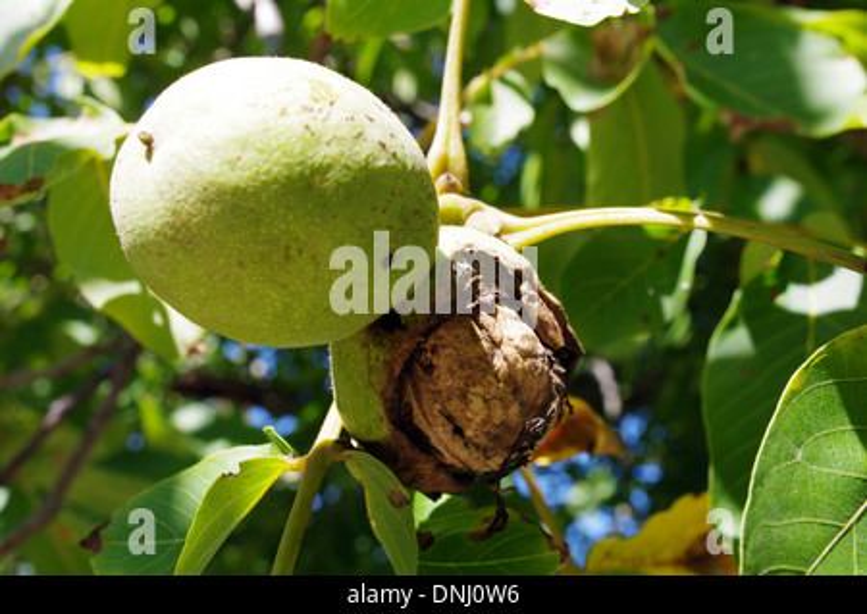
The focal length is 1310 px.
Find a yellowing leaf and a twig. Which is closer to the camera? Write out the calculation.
Yellowing leaf: at (665, 545), depth: about 25.9 cm
Twig: at (305, 505), depth: about 21.3 cm
Compare the depths: 21.3 < 25.9
Answer: twig
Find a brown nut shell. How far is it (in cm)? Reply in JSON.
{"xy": [463, 370], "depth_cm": 20.6}
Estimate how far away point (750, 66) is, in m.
0.30
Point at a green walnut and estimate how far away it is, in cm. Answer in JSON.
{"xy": [268, 197], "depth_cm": 18.9}
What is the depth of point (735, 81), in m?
0.29
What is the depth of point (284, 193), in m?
0.19
